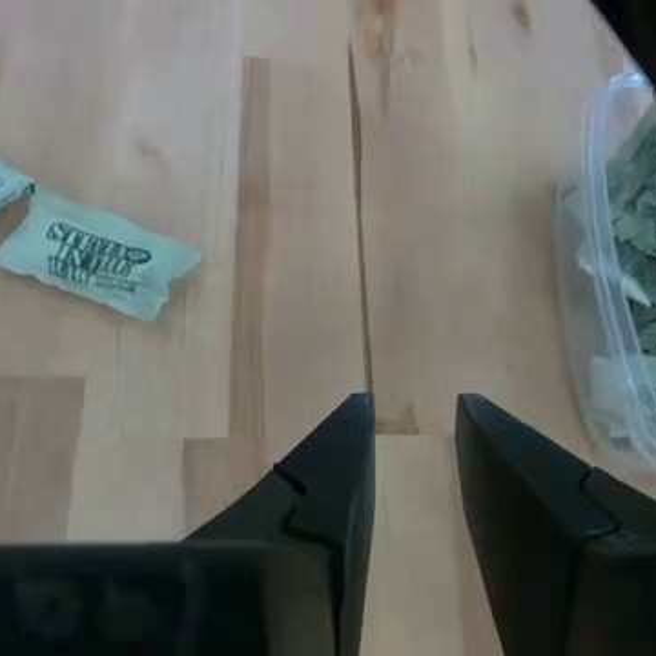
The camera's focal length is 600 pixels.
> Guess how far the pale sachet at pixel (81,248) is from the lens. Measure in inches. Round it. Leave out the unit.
7
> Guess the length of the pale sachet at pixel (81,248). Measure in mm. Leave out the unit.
50
